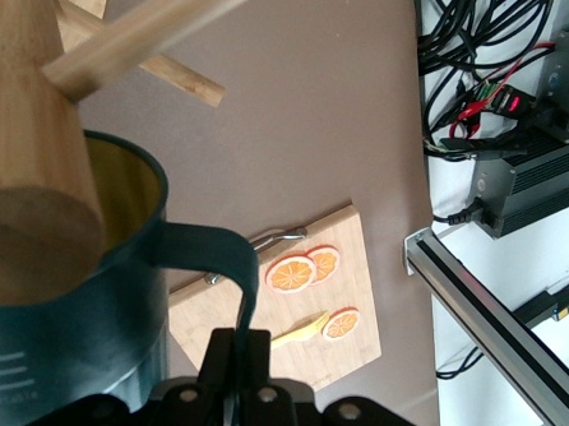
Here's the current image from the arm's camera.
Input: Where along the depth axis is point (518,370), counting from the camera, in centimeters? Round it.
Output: That's 51 cm.
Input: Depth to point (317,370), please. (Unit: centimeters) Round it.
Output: 72 cm.
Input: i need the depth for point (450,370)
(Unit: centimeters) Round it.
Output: That's 98 cm.
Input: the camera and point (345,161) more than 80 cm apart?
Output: No.
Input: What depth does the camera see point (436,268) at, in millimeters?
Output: It's roughly 611 mm from the lens.
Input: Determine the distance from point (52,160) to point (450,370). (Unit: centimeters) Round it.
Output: My estimate is 102 cm.
